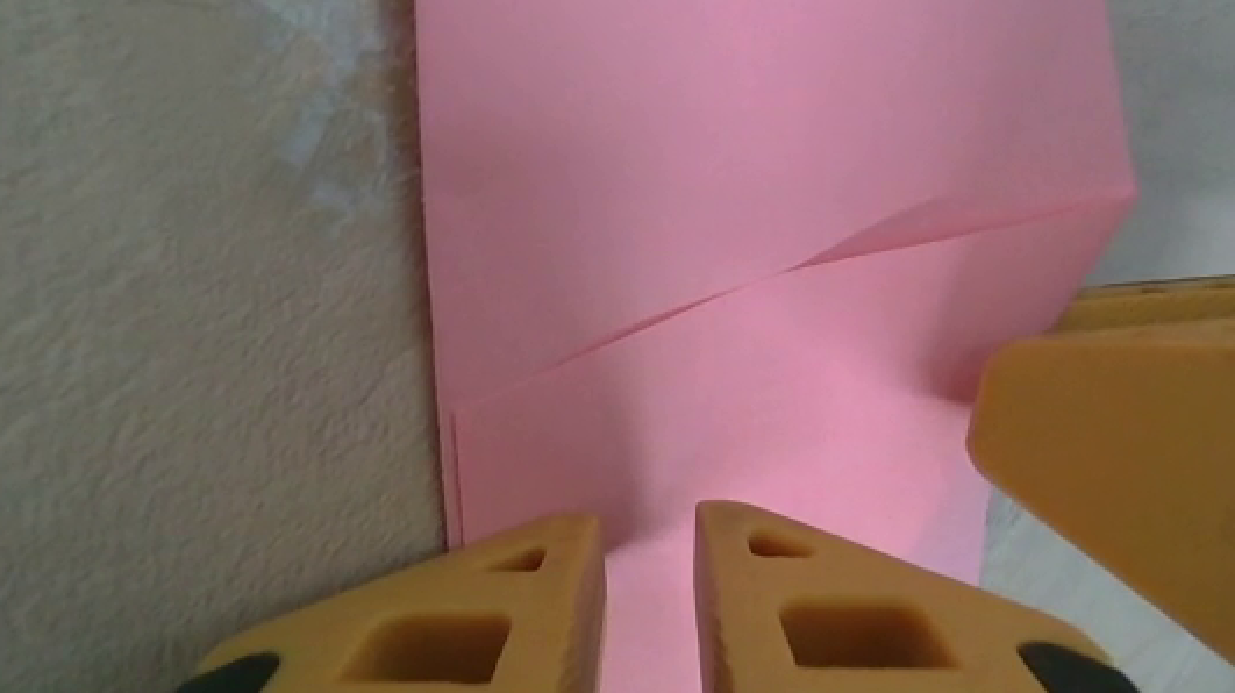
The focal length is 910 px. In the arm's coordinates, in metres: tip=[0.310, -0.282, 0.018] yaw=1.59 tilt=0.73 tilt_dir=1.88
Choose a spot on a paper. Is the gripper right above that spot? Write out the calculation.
Paper: at (775, 138)
Spot straight below the gripper: (626, 535)
Error right in the image ≈ 0.019 m
Error up in the image ≈ 0.040 m
Image right, in the arm's axes = (cos(yaw), sin(yaw)) = (cos(1.59), sin(1.59)) = (-0.019, 1.000)
Image up, in the arm's axes = (-sin(yaw), cos(yaw)) = (-1.000, -0.019)
Move = error right × image right + error up × image up = 0.019 × (-0.019, 1.000) + 0.040 × (-1.000, -0.019) = (-0.040, 0.018) m
New position = tip + move = (0.310, -0.282) + (-0.040, 0.018) = (0.270, -0.264) m
Length of the move = √((-0.040)² + 0.018²) = 0.044 m
Lined up (within 0.02 m)? 0.044 ≥ 0.02, so no
